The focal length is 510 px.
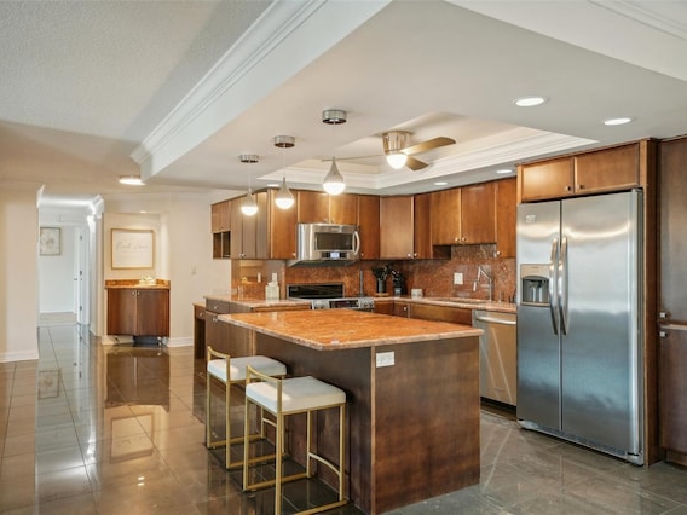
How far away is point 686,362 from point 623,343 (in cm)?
37

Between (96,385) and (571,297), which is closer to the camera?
(571,297)

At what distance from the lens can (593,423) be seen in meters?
3.55

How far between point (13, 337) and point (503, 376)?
20.3 ft

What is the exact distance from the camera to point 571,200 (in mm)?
3709

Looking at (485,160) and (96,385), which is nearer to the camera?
(485,160)

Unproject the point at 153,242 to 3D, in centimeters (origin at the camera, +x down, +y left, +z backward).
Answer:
(-26, 326, -882)

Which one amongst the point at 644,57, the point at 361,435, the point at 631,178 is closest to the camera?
the point at 644,57

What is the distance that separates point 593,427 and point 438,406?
1.38m

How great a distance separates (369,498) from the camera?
2.69 m

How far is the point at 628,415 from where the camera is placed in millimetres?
3369

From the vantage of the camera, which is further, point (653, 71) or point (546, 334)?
point (546, 334)

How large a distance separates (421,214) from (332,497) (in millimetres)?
3788

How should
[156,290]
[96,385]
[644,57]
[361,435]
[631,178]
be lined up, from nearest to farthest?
[644,57] → [361,435] → [631,178] → [96,385] → [156,290]

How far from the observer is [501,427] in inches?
162

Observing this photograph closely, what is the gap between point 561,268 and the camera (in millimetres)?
3725

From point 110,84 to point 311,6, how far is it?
164 centimetres

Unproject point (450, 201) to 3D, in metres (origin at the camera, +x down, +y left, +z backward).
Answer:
(-0.61, -1.17, -5.61)

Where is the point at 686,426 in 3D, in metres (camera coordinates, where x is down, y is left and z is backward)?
(1.08, -2.19, -3.29)

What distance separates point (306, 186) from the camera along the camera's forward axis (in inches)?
220

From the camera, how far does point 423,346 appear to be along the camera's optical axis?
2.87 m

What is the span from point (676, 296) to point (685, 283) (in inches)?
4.0

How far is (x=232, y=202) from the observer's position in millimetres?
6812
